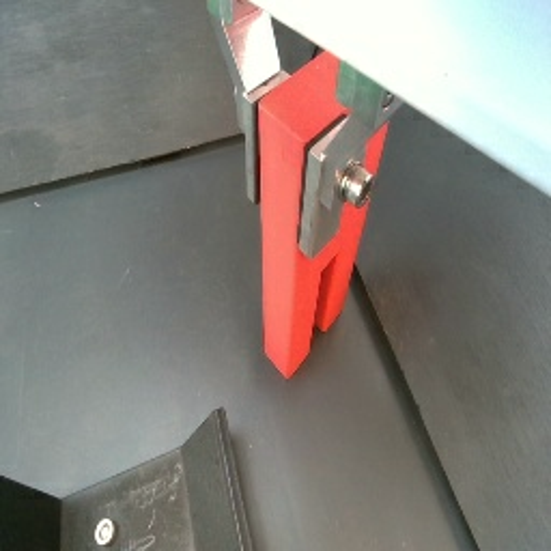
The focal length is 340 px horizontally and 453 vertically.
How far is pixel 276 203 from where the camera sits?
146 millimetres

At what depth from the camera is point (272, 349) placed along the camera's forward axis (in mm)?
228

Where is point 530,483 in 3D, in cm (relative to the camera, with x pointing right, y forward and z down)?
(13.6, 17.4, 8.0)

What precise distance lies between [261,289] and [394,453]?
0.417ft

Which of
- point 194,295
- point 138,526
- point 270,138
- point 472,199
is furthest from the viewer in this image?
point 194,295

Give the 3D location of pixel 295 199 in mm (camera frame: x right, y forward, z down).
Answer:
(11, 135, -24)

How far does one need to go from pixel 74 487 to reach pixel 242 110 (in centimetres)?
19.4

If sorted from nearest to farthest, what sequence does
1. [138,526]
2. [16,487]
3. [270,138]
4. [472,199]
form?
1. [270,138]
2. [16,487]
3. [138,526]
4. [472,199]

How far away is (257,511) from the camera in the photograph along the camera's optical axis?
0.654ft

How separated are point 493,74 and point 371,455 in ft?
0.627

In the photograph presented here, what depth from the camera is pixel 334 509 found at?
0.657ft

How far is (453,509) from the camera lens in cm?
20.1

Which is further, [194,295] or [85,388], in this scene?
[194,295]

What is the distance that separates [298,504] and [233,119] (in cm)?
25.8

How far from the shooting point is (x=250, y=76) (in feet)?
0.421

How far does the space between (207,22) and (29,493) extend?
0.299 metres

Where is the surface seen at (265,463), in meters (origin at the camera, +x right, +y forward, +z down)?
(-0.002, 0.211, 0.087)

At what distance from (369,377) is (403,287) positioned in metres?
0.053

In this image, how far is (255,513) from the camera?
0.652 feet

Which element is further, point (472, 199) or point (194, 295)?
point (194, 295)

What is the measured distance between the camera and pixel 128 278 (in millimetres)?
268

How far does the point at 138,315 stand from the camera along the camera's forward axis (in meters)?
0.255

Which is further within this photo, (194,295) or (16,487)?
(194,295)
